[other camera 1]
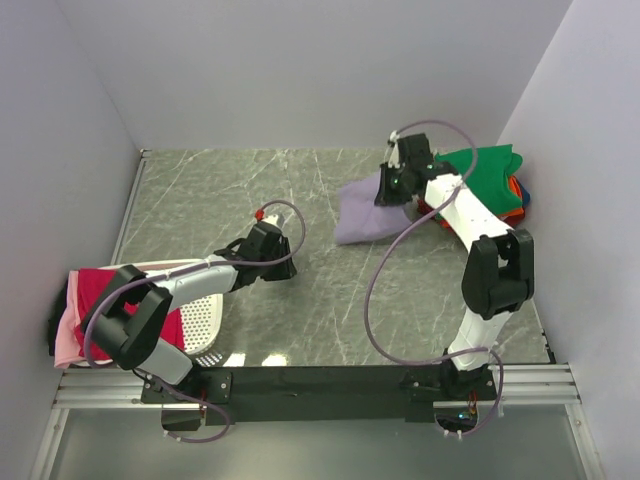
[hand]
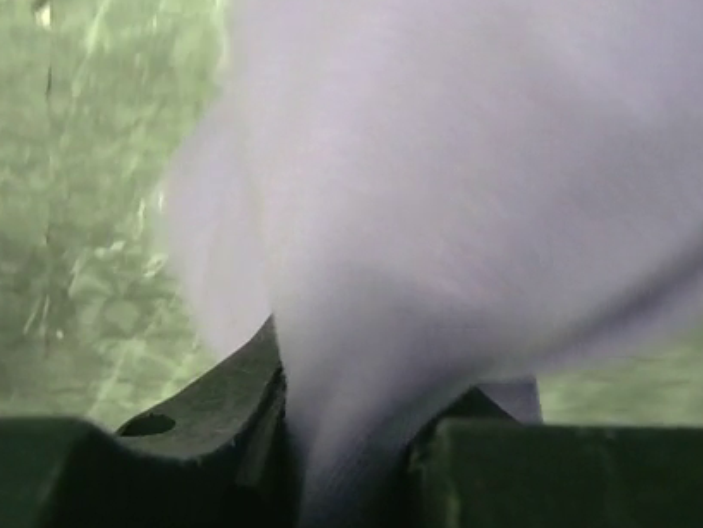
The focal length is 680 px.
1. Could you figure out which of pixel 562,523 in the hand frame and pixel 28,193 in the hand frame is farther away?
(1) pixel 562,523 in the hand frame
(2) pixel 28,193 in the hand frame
(2)
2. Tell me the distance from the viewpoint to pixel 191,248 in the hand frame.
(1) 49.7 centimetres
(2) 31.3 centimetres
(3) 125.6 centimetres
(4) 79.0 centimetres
(2)
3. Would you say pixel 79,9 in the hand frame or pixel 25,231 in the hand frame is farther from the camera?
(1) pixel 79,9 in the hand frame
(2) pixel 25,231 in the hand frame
(2)
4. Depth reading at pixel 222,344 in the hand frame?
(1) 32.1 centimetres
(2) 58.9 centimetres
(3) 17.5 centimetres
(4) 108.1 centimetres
(1)
